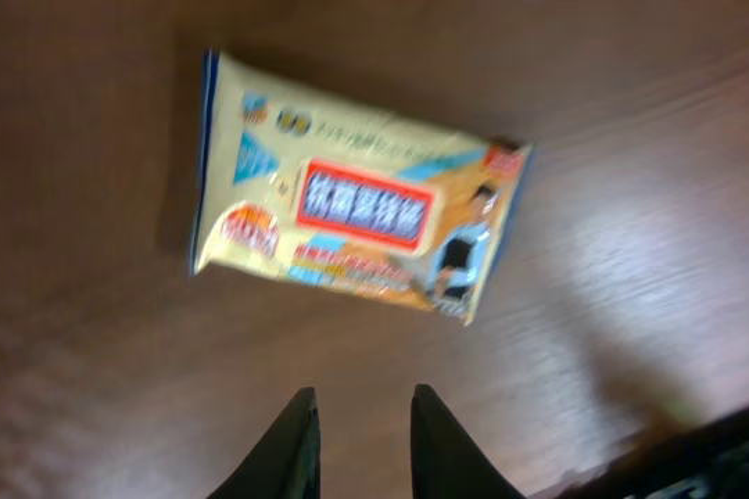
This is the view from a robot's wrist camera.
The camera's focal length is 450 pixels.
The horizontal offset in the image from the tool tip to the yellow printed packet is 5 mm left.
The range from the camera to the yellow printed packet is 296 mm.
